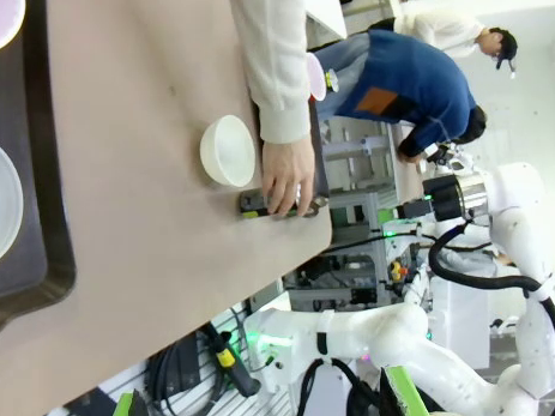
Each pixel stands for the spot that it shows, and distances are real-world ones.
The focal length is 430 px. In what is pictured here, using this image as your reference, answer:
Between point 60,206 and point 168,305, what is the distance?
0.23 meters

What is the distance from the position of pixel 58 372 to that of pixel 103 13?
447mm

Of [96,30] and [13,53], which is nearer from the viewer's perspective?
[13,53]

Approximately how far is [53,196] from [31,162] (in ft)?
0.14

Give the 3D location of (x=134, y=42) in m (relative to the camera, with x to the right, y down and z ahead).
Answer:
(-0.195, -0.233, 0.555)

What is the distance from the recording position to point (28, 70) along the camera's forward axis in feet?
1.28

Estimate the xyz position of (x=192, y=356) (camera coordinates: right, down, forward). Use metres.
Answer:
(-0.161, 0.286, 0.792)

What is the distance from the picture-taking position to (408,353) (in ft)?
2.77

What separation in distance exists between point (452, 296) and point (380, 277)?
711 mm

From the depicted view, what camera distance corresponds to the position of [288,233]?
92.6 cm

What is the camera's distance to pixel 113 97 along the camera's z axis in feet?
1.68

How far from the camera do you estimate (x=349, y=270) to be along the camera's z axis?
2.82 meters

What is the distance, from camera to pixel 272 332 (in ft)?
3.34

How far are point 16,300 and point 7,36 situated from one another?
0.794 ft

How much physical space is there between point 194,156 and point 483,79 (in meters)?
4.67

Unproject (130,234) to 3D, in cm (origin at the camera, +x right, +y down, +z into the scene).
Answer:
(-18.3, 3.2, 52.0)

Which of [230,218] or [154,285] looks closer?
[154,285]

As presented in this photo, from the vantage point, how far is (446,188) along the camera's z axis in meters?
0.80

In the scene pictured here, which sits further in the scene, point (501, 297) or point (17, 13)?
point (501, 297)

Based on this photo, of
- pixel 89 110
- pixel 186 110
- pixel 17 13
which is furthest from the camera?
pixel 186 110

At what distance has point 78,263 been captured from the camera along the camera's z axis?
443 millimetres

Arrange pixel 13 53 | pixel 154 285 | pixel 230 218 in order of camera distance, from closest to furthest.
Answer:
pixel 13 53 → pixel 154 285 → pixel 230 218

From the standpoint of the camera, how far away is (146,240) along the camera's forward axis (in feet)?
1.79
